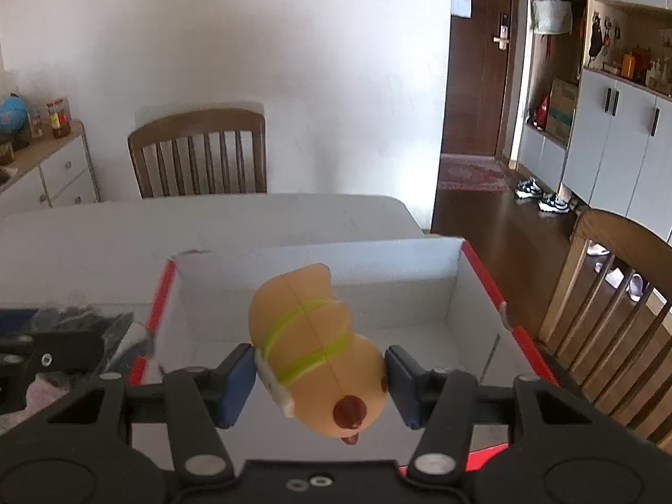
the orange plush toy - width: 38 millimetres
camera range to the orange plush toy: 127 millimetres
